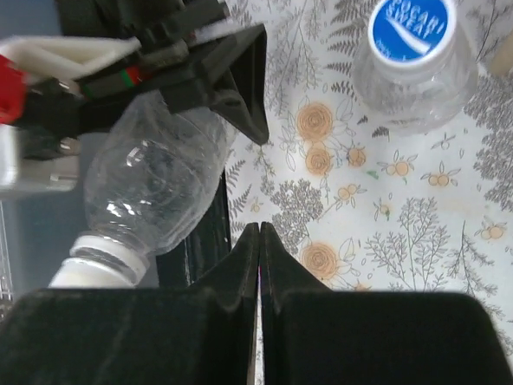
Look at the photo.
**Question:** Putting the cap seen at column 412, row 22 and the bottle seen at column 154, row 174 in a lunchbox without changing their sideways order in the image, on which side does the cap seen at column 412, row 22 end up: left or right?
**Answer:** right

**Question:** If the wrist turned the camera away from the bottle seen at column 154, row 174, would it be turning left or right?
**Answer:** right

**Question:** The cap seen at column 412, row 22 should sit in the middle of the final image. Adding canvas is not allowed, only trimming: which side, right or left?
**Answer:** left

